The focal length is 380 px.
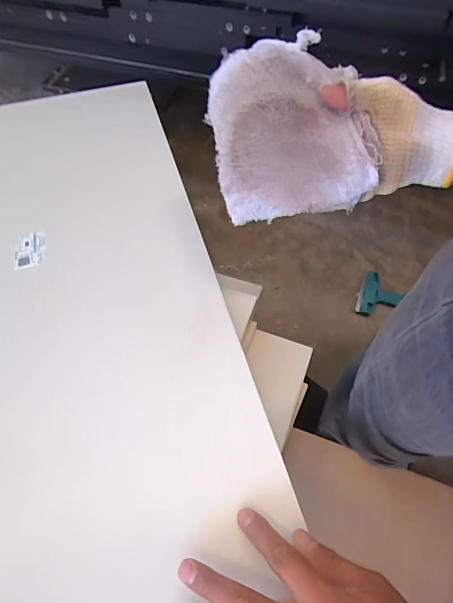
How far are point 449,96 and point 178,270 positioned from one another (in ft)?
1.770

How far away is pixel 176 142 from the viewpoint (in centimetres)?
95.3

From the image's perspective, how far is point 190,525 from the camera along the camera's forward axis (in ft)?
1.112

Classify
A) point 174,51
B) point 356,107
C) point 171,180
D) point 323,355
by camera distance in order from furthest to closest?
point 174,51 → point 323,355 → point 171,180 → point 356,107

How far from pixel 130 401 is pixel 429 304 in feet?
1.063

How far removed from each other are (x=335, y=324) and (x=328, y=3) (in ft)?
1.649

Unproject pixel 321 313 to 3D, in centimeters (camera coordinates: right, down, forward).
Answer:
(17.4, 2.2, 70.2)

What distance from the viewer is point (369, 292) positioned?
71.9cm

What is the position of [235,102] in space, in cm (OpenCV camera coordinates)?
(0.9, -19.4, 37.3)

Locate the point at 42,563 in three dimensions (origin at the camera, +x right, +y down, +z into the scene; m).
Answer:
(-0.160, 0.227, 0.332)

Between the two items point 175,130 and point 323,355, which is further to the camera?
point 175,130

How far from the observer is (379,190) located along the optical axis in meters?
0.377

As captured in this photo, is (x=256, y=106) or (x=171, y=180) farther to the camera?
(x=171, y=180)

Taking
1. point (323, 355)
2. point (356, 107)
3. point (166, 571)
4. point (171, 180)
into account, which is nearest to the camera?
point (166, 571)

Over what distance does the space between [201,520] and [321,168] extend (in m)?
0.341

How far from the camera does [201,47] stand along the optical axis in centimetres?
70.4

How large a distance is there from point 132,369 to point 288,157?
0.294 metres

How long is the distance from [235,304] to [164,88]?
62.8 centimetres

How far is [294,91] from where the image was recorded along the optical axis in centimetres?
36.2

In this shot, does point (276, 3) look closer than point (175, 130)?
Yes

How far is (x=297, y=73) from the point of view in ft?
1.209

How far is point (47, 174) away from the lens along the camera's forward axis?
0.594 meters

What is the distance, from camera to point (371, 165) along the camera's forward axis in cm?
34.9
